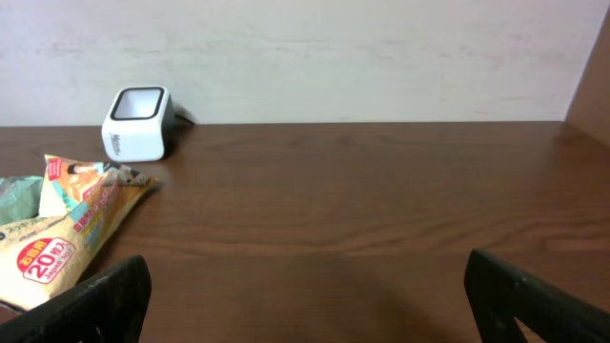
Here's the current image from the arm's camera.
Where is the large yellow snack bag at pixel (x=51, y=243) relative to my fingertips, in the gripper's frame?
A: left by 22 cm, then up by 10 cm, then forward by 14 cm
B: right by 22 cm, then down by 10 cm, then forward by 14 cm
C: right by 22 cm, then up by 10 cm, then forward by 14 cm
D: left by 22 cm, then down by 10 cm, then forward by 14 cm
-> D: left by 22 cm, then down by 10 cm, then forward by 14 cm
